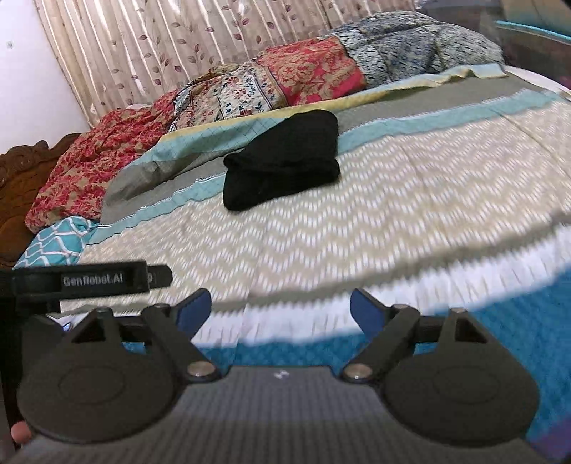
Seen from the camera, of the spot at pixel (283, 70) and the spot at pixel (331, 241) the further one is the spot at pixel (283, 70).
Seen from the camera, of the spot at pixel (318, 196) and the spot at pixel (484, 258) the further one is the spot at pixel (318, 196).
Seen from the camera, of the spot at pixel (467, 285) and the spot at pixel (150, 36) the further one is the spot at pixel (150, 36).
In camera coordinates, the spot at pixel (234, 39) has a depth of 1033 mm.
